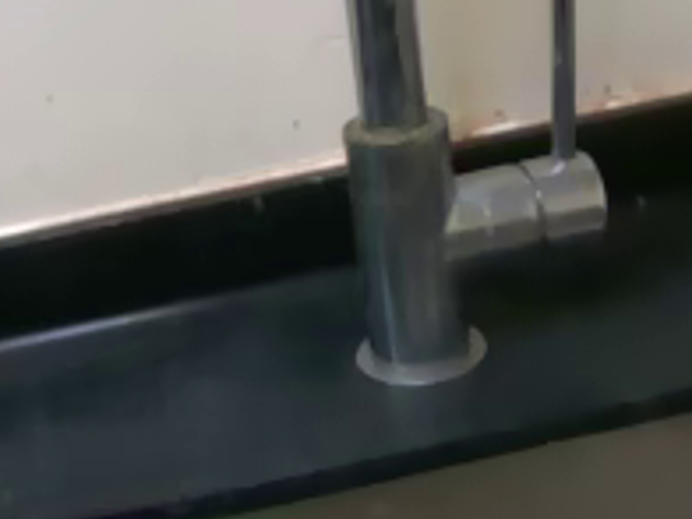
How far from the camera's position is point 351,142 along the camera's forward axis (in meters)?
0.377

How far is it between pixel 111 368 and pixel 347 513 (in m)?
0.120

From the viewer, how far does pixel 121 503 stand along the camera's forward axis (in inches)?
13.98

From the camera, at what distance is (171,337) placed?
0.444 meters

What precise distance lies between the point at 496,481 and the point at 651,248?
142 millimetres

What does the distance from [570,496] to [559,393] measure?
0.033 meters

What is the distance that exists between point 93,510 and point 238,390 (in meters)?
0.073

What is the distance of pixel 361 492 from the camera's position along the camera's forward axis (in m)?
0.357

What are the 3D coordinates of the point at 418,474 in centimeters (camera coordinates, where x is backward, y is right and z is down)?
(-35.9, 2.1, 6.7)

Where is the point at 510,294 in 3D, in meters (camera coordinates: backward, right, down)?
(-0.445, 0.061, 0.014)

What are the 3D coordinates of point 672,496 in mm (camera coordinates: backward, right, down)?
(-377, 102, 75)

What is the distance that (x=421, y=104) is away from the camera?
14.81 inches

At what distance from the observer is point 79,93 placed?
0.449 metres

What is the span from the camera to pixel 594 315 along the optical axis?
423 millimetres

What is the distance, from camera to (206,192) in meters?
0.464

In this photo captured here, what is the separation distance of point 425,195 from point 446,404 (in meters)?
0.069

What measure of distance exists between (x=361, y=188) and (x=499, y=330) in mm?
82

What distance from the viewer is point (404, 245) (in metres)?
0.383
